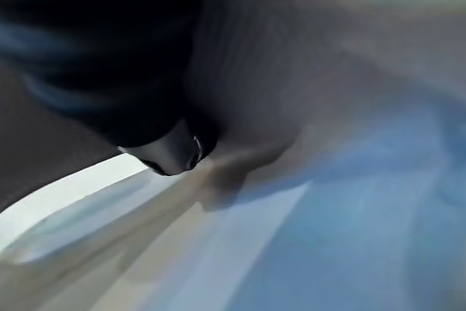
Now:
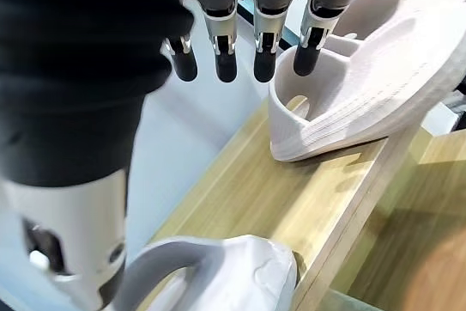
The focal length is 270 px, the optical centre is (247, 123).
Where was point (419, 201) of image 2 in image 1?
out of view
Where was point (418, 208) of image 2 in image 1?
out of view
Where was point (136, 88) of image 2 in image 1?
on the gripper
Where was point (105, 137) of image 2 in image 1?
on the gripper
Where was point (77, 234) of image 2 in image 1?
moved
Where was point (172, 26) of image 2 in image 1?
on the gripper
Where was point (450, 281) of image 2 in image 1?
out of view
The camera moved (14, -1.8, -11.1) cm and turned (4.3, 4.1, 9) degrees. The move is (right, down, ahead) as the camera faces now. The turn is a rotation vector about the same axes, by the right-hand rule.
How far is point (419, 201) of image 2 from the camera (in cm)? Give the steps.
Same point in image 1: out of view, so can't triangulate
Estimated depth ~ 40.8 cm
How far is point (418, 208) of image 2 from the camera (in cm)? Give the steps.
Same point in image 1: out of view, so can't triangulate
Estimated depth ~ 40.1 cm
